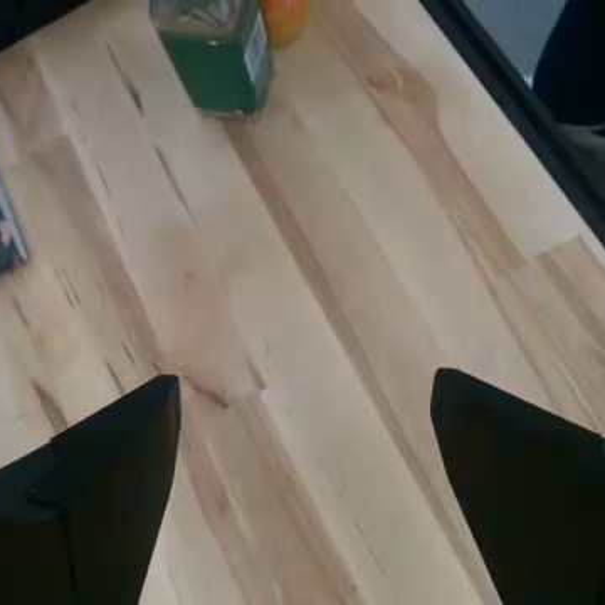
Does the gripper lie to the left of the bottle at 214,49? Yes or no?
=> no
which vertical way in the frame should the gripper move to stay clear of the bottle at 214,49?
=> down
